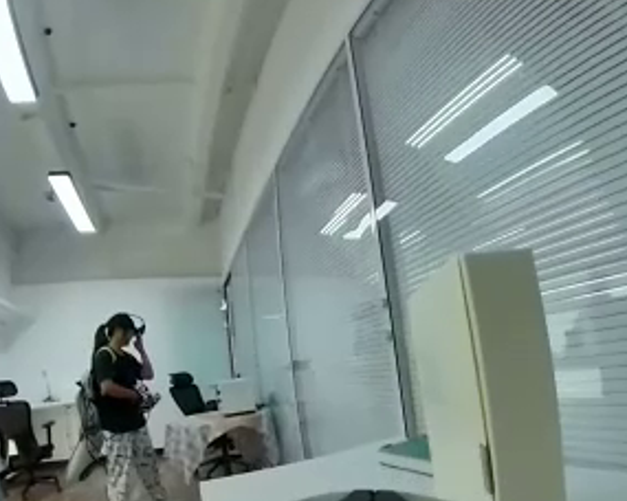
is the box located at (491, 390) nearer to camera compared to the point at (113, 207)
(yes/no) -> Yes.
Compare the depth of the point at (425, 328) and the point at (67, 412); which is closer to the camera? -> The point at (425, 328).
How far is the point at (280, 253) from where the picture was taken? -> 7.0 ft.
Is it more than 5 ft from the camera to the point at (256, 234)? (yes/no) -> Yes.
